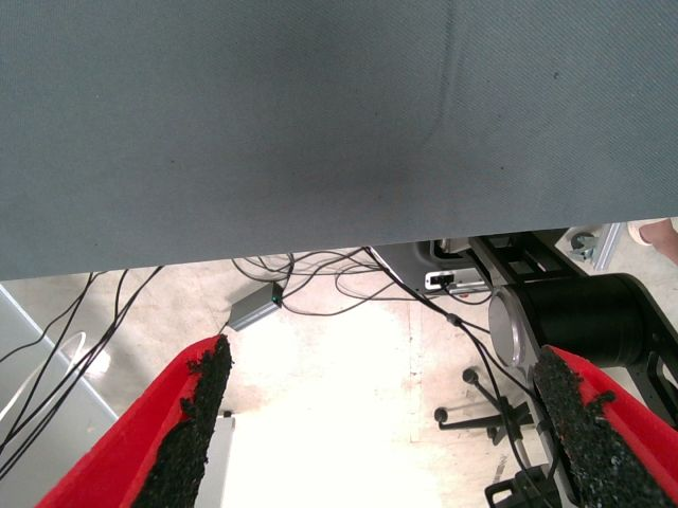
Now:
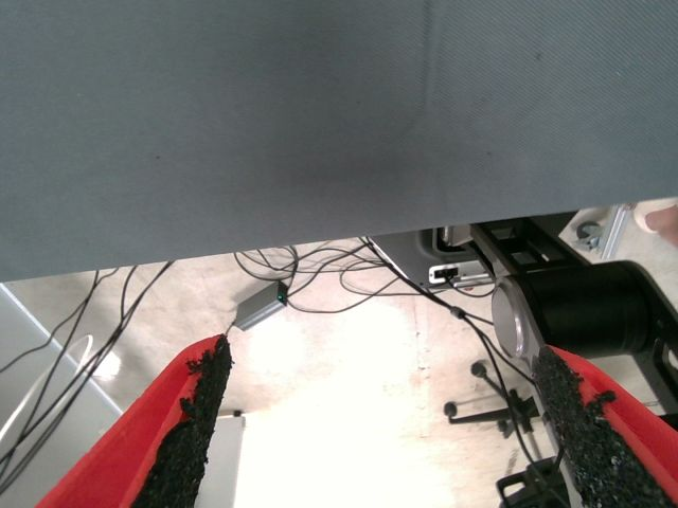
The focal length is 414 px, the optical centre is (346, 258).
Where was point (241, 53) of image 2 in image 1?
[262, 61]
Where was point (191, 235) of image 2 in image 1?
[201, 239]
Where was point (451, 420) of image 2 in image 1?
[442, 426]
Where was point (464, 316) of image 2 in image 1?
[460, 324]
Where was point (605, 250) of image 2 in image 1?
[599, 261]
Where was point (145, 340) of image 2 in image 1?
[137, 338]
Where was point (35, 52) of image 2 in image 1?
[56, 54]
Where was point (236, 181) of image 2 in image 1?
[250, 187]
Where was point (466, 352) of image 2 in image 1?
[458, 359]
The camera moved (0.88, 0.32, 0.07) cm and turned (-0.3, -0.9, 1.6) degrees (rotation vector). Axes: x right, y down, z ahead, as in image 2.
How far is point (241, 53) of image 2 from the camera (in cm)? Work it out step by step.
Same point in image 1: (262, 61)
Lens distortion: small
Corrected for the turn = (262, 61) rotated by (0.3, 0.9, -1.6) degrees = (263, 61)
Shift in x = 263 - 241 = 22 px
Pixels from centre = 263 - 346 = -83 px
Depth = (focal length × move right - pixels from centre × move ahead) / shift = (414 × 0.88 - (-83) × 0.07) / 22 = (364.32 - (-5.81)) / 22 = 370.13 / 22 = 16.8 cm
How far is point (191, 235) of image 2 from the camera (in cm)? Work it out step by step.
Same point in image 1: (201, 239)
Lens distortion: small
Corrected for the turn = (201, 239) rotated by (0.3, 0.9, -1.6) degrees = (208, 241)
Shift in x = 208 - 191 = 17 px
Pixels from centre = 208 - 346 = -138 px
Depth = (focal length × move right - pixels from centre × move ahead) / shift = (414 × 0.88 - (-138) × 0.07) / 17 = (364.32 - (-9.66)) / 17 = 373.98 / 17 = 22.0 cm
